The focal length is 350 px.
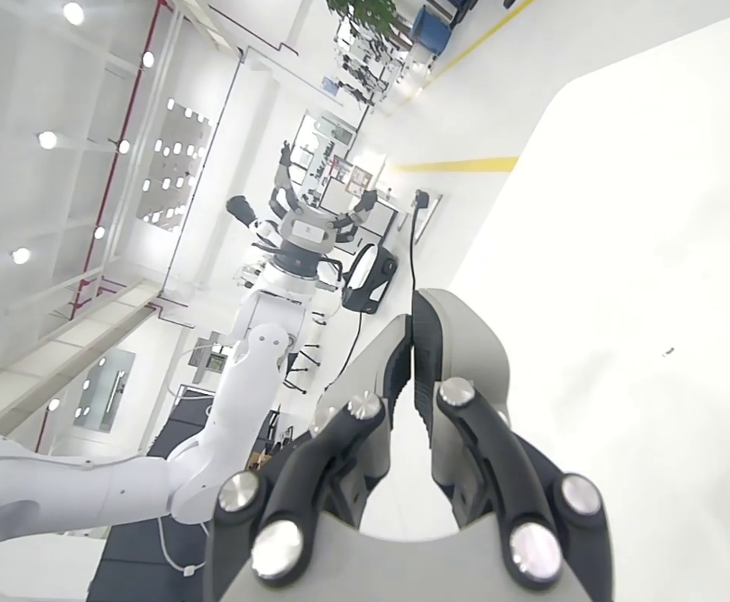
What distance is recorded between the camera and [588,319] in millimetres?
384

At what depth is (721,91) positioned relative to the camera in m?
0.329

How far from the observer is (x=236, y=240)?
24.948 feet

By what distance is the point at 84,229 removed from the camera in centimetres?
706.6

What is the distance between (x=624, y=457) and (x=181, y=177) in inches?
336.63

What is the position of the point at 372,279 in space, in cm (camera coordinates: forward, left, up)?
(317.9, -9.8, 19.1)

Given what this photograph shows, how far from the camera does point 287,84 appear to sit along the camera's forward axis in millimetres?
6942

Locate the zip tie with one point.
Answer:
(412,263)

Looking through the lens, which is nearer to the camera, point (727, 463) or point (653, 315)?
point (727, 463)

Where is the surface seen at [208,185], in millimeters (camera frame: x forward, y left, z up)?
(7425, 3049, 2306)

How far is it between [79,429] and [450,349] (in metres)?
8.904

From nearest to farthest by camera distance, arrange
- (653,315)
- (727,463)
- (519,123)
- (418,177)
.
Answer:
(727,463)
(653,315)
(519,123)
(418,177)

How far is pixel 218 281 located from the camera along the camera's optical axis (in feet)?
25.634

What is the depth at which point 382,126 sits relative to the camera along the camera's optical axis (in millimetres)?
6379

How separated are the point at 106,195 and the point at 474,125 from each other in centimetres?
723.0

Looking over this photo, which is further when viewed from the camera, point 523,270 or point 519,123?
point 519,123

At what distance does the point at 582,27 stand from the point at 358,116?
5.620 metres

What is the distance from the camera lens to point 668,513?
0.247 meters
